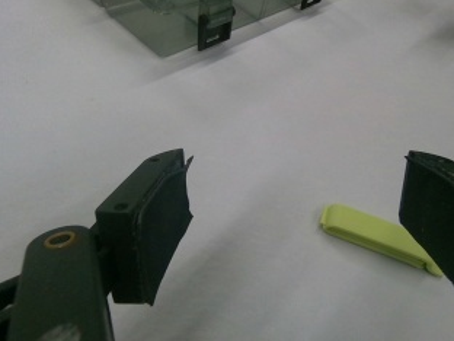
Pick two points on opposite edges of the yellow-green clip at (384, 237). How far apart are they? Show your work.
Actual span ~ 1.4 cm
Endpoints: (380, 250), (390, 223)
Span in pixels = sqrt((390 - 380)**2 + (250 - 223)**2) = 29 px
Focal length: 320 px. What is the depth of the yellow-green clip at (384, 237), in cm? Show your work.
Distance = focal length * actual span / span in pixels = 320 * 1.4 / 29 = 15.4 cm
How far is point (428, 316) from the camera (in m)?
0.145
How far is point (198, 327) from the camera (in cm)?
12.1
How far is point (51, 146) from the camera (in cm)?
15.0
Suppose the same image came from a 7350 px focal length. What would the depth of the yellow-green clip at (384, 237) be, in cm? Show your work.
Distance = focal length * actual span / span in pixels = 7350 * 1.4 / 29 = 354.8 cm
